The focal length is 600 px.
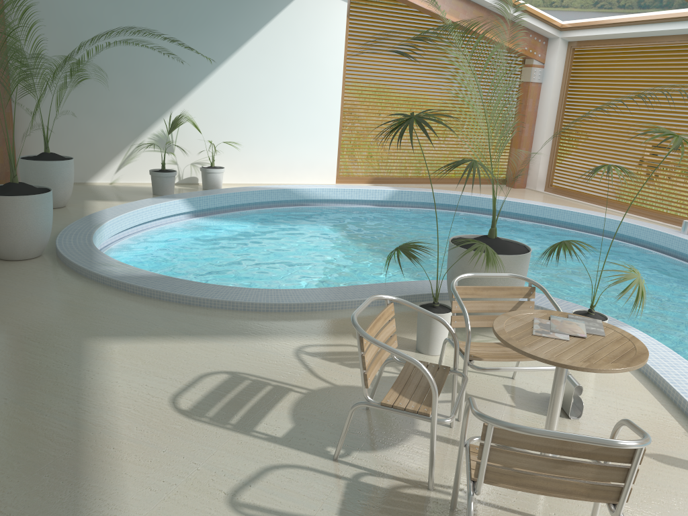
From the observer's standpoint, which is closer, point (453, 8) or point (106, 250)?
point (106, 250)

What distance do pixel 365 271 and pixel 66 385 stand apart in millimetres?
4013

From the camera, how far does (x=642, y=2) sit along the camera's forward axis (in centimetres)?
1555

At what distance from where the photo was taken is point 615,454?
6.69ft

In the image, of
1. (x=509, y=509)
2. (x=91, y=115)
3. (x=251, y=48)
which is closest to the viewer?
(x=509, y=509)

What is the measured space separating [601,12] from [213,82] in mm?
11450

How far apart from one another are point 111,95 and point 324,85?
12.0 feet

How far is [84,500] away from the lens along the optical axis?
101 inches

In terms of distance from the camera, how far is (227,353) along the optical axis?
404 centimetres

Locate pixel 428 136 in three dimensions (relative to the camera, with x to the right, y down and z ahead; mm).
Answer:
(512, -737, 3620)

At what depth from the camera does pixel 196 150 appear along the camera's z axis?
10302 millimetres

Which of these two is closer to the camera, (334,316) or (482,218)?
(334,316)

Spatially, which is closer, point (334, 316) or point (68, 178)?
point (334, 316)

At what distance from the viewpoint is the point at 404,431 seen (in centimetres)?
326

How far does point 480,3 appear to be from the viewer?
36.7 ft

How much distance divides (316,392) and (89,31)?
7.98m

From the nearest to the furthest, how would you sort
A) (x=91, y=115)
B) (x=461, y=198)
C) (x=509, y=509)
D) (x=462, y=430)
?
(x=462, y=430)
(x=509, y=509)
(x=91, y=115)
(x=461, y=198)

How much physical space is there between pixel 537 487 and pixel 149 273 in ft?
13.3

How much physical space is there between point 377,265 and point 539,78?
23.4ft

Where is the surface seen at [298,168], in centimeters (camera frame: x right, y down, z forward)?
(-85, -166, 1110)

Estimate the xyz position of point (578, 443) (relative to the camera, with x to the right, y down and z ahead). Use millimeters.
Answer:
(803, 633, 2039)

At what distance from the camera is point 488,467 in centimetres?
217

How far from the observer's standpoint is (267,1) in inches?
397
